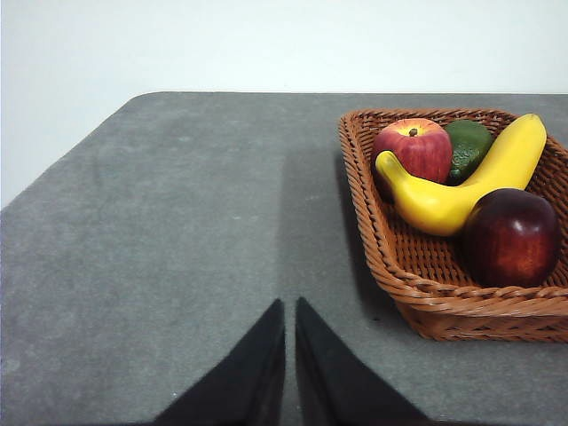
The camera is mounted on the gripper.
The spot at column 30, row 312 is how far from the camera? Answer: 27.7 centimeters
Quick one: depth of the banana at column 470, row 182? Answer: 32.8 centimeters
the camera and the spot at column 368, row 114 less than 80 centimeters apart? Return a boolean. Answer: true
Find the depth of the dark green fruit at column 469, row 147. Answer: 37.1 centimeters
